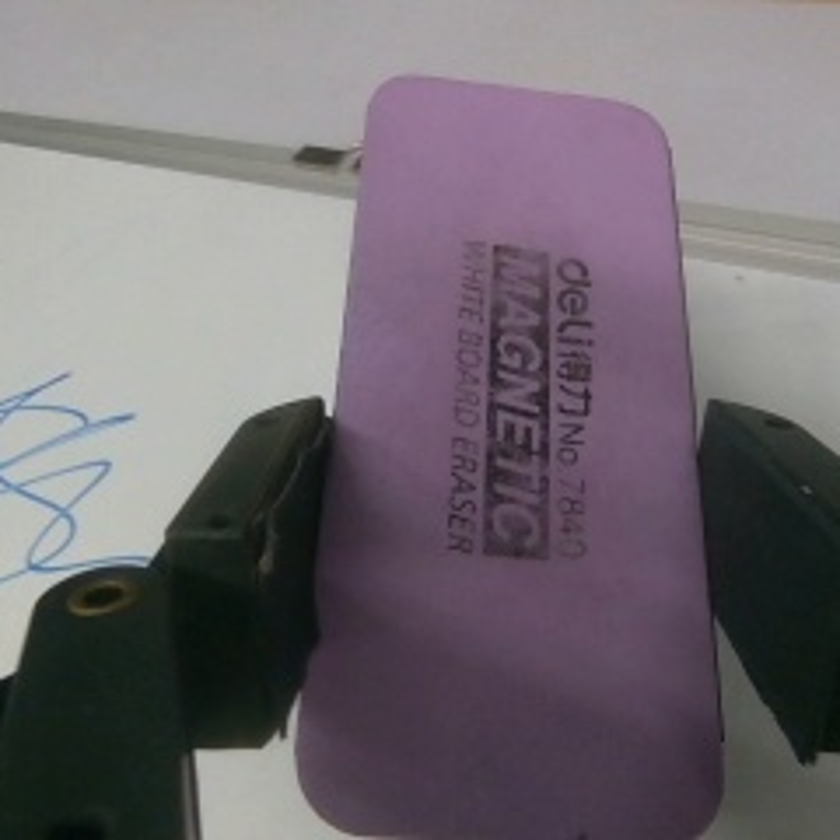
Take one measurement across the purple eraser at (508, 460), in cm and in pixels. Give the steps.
True span: about 4.4 cm
Edges: (334, 460), (694, 460)
Span in the image = 694 - 334 = 360 px
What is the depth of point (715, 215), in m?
0.205
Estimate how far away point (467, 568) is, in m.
0.087
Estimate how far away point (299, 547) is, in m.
0.081
